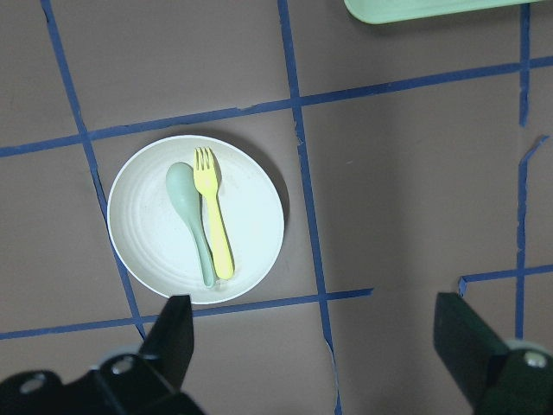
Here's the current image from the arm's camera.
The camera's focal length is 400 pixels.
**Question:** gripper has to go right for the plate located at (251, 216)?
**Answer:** no

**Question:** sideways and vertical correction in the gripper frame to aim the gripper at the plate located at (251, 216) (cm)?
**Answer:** Aligning the claw with the plate located at (251, 216) in the gripper's frame takes 5.6 centimeters left and 3.7 centimeters down.

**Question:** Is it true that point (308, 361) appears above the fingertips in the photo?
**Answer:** No.

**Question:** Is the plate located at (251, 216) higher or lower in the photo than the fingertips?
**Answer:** The plate located at (251, 216) is higher in the photo.

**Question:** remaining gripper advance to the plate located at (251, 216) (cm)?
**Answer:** The approach-axis offset between the TCP and the plate located at (251, 216) is 30.6 centimeters.

